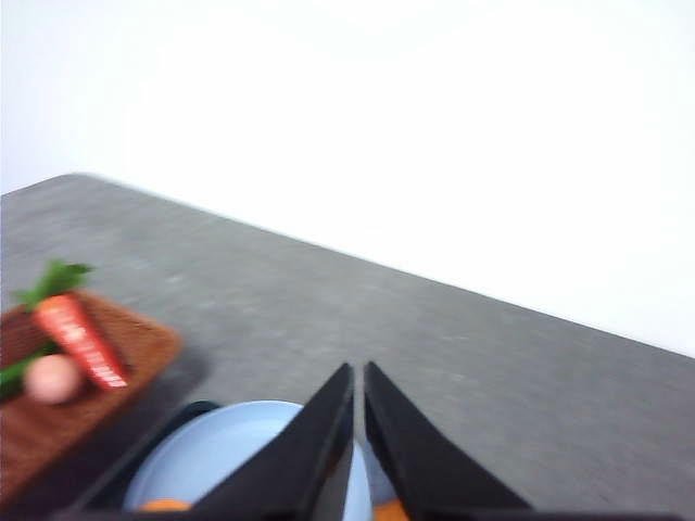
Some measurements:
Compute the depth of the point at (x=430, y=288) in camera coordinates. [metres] 0.758 m.
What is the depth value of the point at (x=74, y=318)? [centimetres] 52.9 cm.
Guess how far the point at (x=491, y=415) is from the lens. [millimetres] 552 mm.
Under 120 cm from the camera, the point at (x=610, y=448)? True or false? True.
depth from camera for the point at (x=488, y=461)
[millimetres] 500 mm.
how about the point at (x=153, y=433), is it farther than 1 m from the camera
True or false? False.
